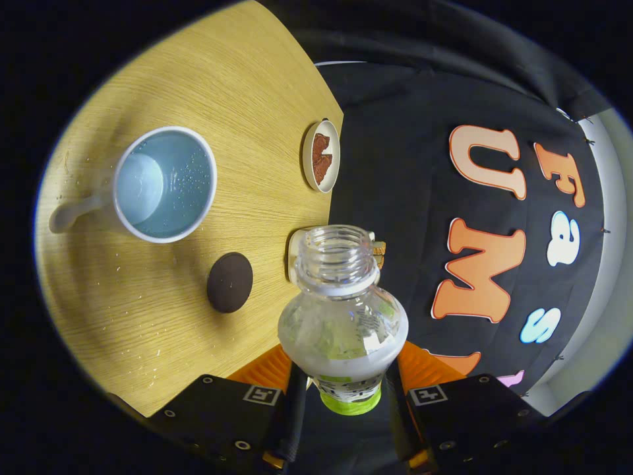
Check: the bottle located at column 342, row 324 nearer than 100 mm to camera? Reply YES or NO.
YES

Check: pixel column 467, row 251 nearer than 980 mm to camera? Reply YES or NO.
YES

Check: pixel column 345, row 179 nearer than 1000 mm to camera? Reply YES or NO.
YES

